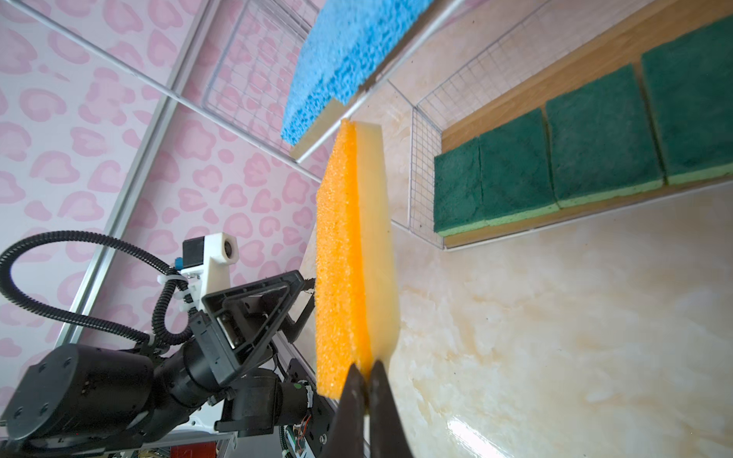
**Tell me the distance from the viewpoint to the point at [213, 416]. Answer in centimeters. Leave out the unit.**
38.9

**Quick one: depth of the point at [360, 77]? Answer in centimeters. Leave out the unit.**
13.7

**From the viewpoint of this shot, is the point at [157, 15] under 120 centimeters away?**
yes

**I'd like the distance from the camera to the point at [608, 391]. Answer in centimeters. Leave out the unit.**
21.0

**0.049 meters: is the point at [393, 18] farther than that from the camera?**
yes

